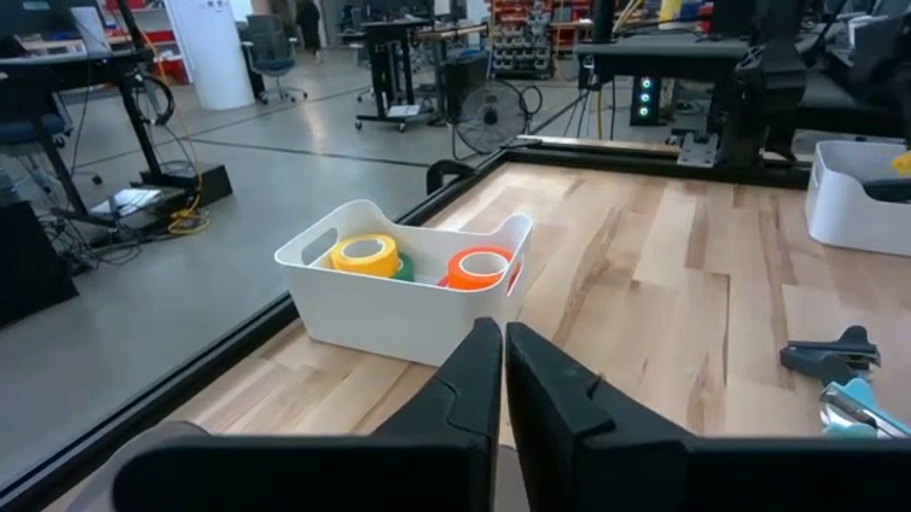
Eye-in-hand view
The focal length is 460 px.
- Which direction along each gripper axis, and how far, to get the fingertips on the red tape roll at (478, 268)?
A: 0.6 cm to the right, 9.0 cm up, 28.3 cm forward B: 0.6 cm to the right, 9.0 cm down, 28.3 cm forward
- B
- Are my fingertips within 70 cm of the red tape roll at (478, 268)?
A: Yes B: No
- A
